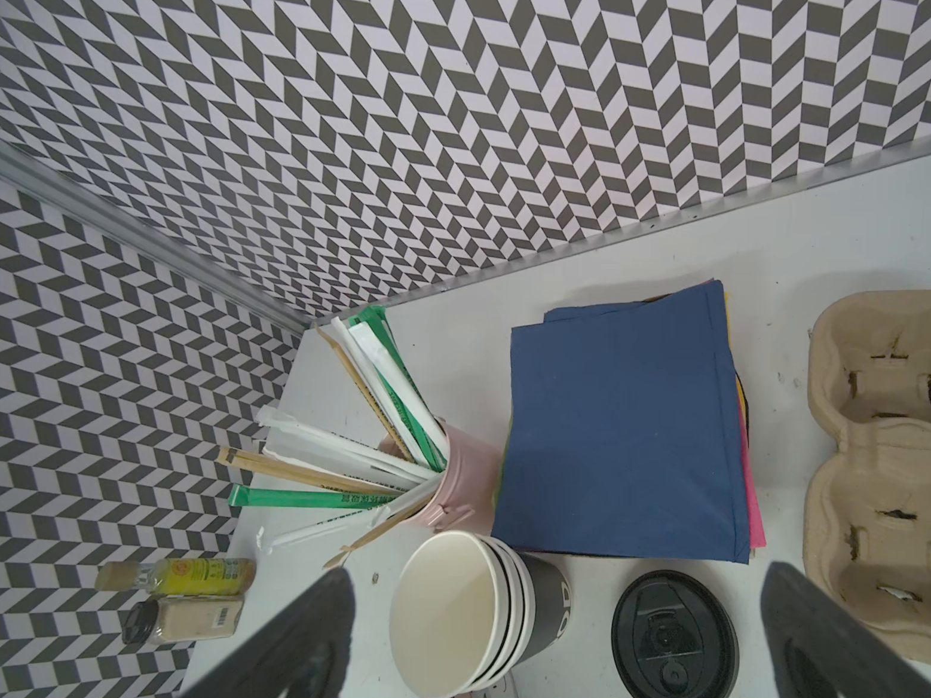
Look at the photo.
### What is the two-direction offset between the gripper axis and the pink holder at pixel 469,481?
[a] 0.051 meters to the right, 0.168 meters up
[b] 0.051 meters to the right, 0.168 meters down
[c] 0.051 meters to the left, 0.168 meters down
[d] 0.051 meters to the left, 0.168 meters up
[c] 0.051 meters to the left, 0.168 meters down

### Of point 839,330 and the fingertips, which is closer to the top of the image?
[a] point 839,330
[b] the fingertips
[a] point 839,330

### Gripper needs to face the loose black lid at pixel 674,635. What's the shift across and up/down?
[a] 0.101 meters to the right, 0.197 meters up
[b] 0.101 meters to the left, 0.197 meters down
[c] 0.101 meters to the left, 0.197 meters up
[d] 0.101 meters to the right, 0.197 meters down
[d] 0.101 meters to the right, 0.197 meters down

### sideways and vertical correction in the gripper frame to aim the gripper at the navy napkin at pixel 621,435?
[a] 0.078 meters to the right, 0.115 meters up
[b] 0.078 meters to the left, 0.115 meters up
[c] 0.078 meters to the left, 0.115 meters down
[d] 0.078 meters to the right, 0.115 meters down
[d] 0.078 meters to the right, 0.115 meters down

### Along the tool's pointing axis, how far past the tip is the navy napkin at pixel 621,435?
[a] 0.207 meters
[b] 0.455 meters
[a] 0.207 meters

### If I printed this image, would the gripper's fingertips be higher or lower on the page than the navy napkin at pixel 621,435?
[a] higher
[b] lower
[b] lower

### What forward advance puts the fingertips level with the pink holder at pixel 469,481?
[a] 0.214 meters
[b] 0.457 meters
[a] 0.214 meters

